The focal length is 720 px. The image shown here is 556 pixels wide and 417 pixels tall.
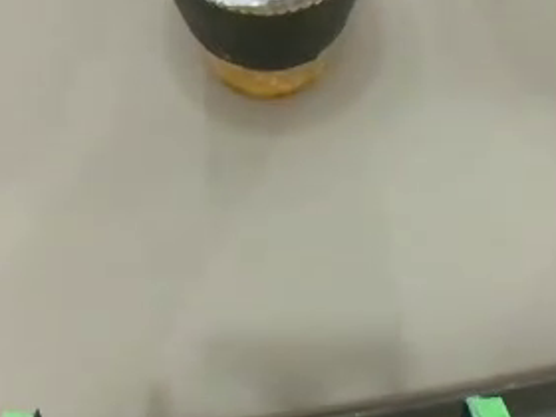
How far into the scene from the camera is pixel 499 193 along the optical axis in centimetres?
30.6

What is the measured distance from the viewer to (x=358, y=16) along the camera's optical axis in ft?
1.055

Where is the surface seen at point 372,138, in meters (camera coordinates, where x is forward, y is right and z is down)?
(0.310, 0.041, -0.031)

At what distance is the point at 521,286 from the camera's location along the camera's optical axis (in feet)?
0.977

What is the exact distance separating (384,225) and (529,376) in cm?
9.1

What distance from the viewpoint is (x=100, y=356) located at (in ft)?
0.950

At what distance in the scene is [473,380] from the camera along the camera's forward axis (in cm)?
28.9

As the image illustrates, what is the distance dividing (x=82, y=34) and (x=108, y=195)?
0.255 feet

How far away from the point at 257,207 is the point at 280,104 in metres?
0.047

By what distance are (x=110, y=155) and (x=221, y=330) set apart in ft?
0.292

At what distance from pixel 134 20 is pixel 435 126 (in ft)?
0.477

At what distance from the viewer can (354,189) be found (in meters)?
0.306

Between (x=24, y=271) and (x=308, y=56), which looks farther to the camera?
(x=24, y=271)

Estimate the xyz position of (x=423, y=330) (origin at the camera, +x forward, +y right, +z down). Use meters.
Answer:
(0.294, 0.061, 0.051)

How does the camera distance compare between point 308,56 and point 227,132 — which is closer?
point 308,56

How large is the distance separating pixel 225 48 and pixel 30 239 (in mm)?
125

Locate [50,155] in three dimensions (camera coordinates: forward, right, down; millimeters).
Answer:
(306, -100, -23)

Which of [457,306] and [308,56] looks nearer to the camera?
[308,56]

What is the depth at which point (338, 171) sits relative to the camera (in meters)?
0.307

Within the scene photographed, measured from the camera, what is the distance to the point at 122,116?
0.310m

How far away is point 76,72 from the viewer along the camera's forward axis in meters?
0.314
